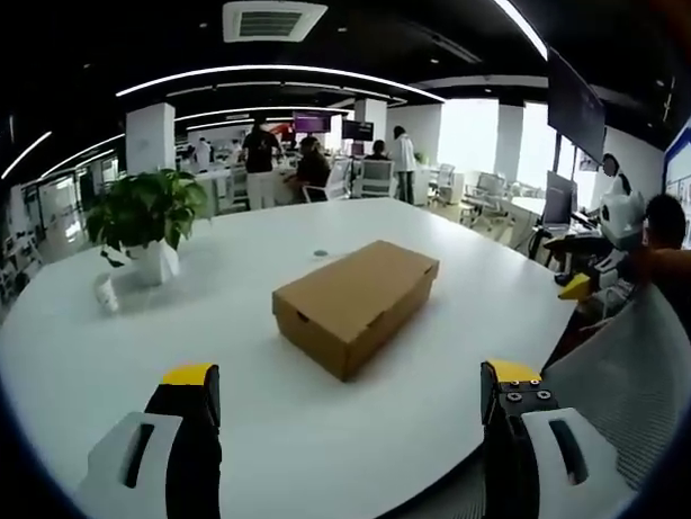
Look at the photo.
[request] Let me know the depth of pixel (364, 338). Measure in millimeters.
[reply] 297 mm
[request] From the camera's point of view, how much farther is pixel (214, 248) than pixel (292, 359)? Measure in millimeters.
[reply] 362 mm
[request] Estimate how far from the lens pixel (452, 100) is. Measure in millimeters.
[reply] 4495 mm
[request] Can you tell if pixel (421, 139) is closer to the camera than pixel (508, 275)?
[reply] No
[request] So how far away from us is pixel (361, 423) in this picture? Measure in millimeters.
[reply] 251 mm
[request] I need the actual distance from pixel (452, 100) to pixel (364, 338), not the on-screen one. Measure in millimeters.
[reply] 6395 mm
